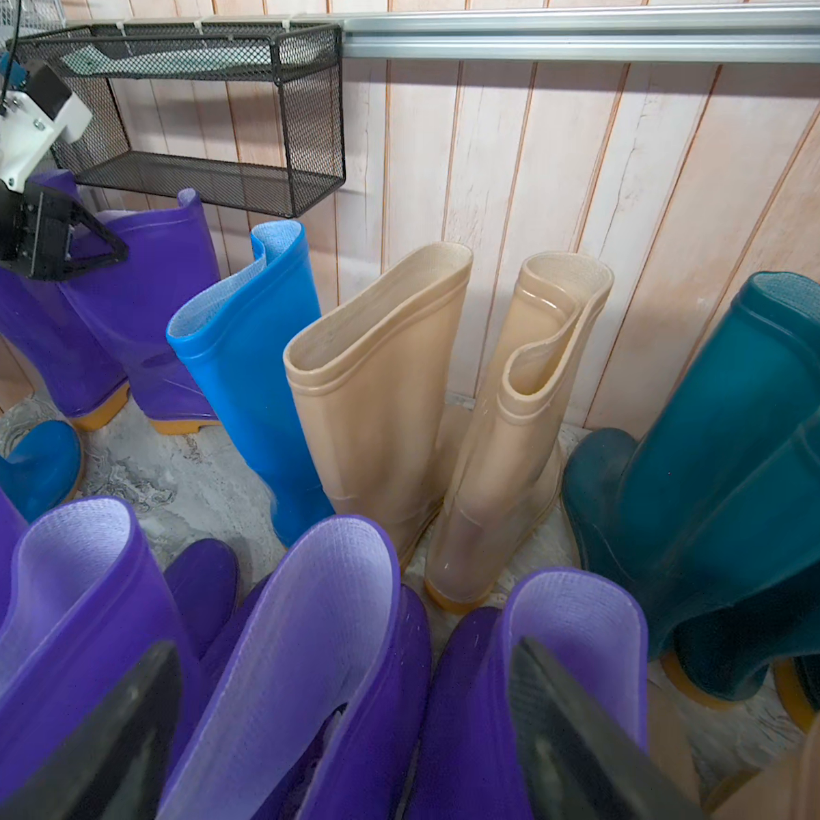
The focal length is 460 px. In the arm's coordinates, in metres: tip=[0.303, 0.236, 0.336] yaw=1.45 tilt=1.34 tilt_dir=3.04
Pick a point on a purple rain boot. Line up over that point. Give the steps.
Purple rain boot: at (567, 607)
Where the gripper would land: (366, 765)
Gap right in the image ~ 0.071 m
Gap up in the image ~ 0.040 m
Image right, in the arm's axes = (cos(yaw), sin(yaw)) = (cos(1.45), sin(1.45)) = (0.121, 0.993)
Image up, in the arm's axes = (-sin(yaw), cos(yaw)) = (-0.993, 0.121)
Move = gap right * image right + gap up * image up = 0.071 * (0.121, 0.993) + 0.040 * (-0.993, 0.121) = (-0.031, 0.075) m
Goal = tip + move = (0.303, 0.236) + (-0.031, 0.075) = (0.272, 0.311) m
Distance to move = sqrt((-0.031)**2 + 0.075**2) = 0.081 m
Lined up to begin with (within 0.02 m)? 0.081 >= 0.02, so no
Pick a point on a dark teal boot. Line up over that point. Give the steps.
Dark teal boot: at (786, 451)
Where the gripper would land: (366, 765)
Gap right in the image ~ 0.207 m
Gap up in the image ~ 0.119 m
Image right, in the arm's axes = (cos(yaw), sin(yaw)) = (cos(1.45), sin(1.45)) = (0.121, 0.993)
Image up, in the arm's axes = (-sin(yaw), cos(yaw)) = (-0.993, 0.121)
Move = gap right * image right + gap up * image up = 0.207 * (0.121, 0.993) + 0.119 * (-0.993, 0.121) = (-0.093, 0.220) m
Goal = tip + move = (0.303, 0.236) + (-0.093, 0.220) = (0.210, 0.456) m
Distance to move = sqrt((-0.093)**2 + 0.220**2) = 0.239 m
Lined up to begin with (within 0.02 m)? 0.239 >= 0.02, so no
